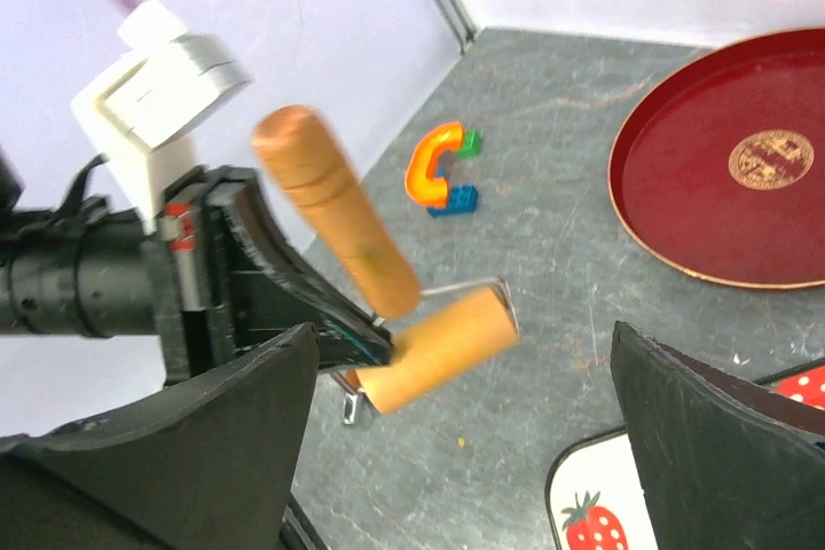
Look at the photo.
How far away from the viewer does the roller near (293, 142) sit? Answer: Relative to the camera, the roller near (293, 142) sits at a depth of 17.9 centimeters.
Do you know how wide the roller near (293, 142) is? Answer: For the roller near (293, 142), the width is 2.6 centimeters.
